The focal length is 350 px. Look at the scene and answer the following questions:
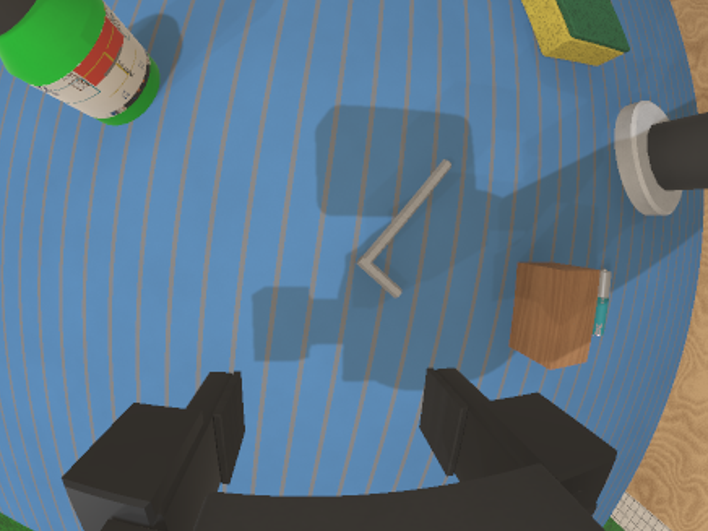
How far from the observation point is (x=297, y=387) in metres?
0.176

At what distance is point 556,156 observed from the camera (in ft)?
0.623

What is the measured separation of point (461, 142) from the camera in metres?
0.178

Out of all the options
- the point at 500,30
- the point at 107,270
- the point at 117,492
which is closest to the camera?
the point at 117,492

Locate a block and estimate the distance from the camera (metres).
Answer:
(554, 312), 0.157 metres

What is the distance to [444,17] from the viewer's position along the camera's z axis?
169mm

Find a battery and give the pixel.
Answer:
(601,302)

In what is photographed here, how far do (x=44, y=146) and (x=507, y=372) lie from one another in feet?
1.029

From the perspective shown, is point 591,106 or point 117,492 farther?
point 591,106

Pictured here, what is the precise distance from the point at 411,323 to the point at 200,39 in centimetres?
19.3

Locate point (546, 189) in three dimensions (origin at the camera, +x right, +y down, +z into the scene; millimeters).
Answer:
(121, -46, 190)

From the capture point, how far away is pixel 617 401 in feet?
0.750

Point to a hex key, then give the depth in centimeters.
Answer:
(395,229), 17.0 centimeters

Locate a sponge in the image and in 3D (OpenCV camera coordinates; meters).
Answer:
(570, 15), at (0.138, -0.147, 0.144)

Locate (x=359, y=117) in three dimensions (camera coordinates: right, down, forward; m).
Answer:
(0.004, -0.075, 0.167)

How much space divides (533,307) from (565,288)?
26 millimetres

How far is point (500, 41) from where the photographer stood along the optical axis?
0.176 meters

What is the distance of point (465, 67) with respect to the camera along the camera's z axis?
0.570 feet

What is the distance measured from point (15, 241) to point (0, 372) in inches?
3.90

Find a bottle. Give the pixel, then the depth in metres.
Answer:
(62,41), 0.068 metres

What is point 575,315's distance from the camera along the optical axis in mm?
155

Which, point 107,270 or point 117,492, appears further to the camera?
point 107,270
